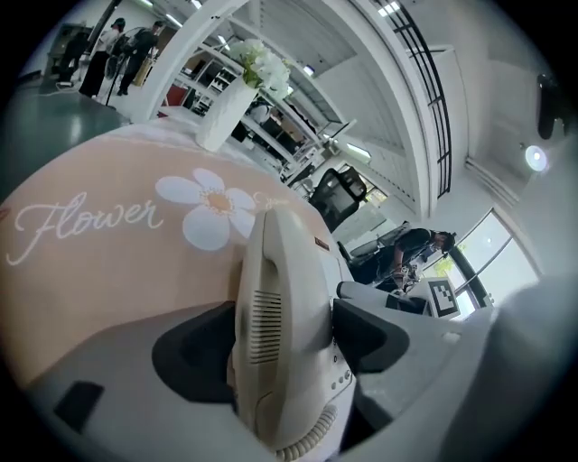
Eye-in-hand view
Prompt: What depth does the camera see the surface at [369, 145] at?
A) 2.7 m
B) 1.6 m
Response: A)

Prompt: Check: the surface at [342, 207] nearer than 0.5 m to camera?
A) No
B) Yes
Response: A)

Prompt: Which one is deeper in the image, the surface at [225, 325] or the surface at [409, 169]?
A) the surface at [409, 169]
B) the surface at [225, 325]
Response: A)

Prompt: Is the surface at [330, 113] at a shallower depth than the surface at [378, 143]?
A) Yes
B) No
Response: A)

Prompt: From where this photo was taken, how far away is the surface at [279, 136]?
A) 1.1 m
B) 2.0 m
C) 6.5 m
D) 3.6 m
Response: B)

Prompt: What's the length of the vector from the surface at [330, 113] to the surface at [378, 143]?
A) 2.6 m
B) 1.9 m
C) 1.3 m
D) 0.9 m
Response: B)

